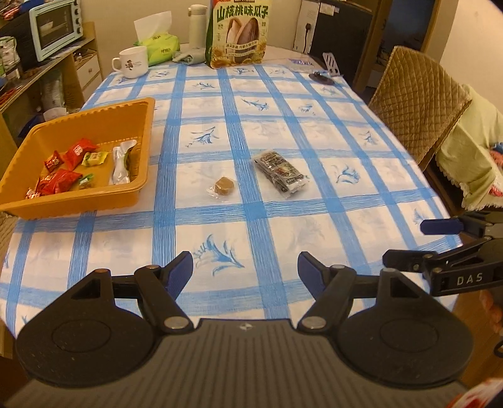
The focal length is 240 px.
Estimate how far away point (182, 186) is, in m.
0.326
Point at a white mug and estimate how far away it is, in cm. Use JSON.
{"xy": [132, 62], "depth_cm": 52.0}
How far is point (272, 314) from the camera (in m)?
0.227
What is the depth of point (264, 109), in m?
0.481
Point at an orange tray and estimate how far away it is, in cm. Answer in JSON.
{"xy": [142, 151], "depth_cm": 27.1}
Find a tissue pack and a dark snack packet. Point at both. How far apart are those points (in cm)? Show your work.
Tissue pack: pixel (158, 51), depth ≈ 61.0 cm
Dark snack packet: pixel (279, 173), depth ≈ 33.0 cm
Gap in the image plane ≈ 54.7 cm
Depth gap = 61.0 - 33.0 = 28.0 cm
Distance = √(gap in the image plane² + depth gap²) = √(54.7² + 28.0²) = 61.4 cm
